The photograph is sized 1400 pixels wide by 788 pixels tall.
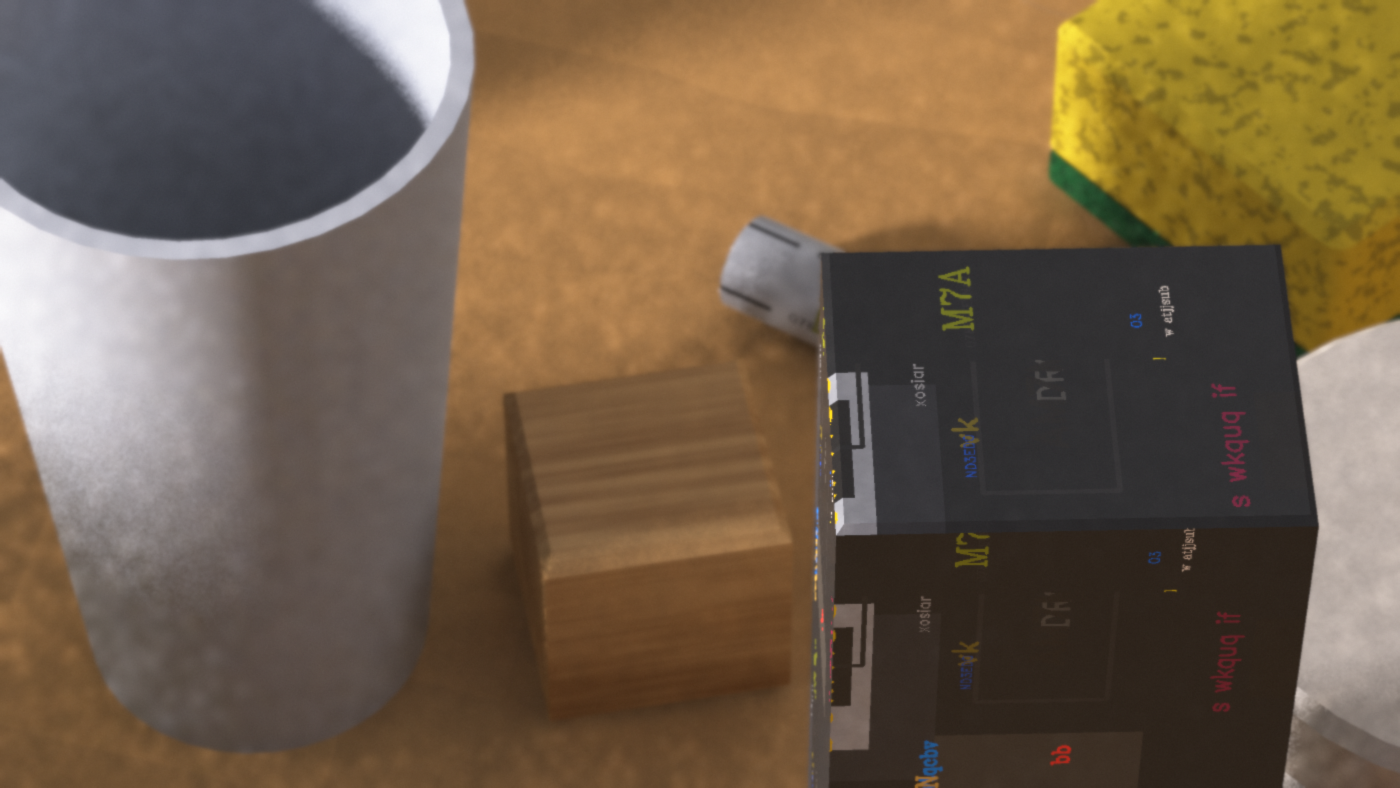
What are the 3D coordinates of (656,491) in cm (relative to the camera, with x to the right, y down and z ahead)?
(-0.6, 1.3, 68.6)

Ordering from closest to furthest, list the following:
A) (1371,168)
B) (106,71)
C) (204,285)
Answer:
(204,285), (106,71), (1371,168)

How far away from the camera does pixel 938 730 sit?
0.516m

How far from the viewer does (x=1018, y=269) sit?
1.687 ft

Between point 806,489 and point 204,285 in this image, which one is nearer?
point 204,285

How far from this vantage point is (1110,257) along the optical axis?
1.690 ft

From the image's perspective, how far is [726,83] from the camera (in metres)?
0.785

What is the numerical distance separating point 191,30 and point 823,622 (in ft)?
0.578

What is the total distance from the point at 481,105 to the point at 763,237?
0.061m

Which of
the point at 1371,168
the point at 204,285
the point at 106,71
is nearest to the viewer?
the point at 204,285

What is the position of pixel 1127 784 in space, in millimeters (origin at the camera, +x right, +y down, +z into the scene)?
(44, 40, 523)

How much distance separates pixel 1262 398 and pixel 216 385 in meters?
0.172

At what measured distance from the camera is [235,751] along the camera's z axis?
699mm

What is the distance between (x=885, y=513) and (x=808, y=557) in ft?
0.754

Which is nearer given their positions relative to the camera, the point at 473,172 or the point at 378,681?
the point at 378,681

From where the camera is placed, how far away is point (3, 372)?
74.6cm

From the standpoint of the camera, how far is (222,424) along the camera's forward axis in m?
0.638

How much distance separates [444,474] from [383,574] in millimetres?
55

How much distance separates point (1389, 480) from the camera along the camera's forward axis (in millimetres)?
606

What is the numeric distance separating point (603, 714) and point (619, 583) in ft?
0.095

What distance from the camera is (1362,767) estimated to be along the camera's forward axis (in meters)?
0.582

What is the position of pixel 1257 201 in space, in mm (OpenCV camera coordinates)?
(79, -27, 728)
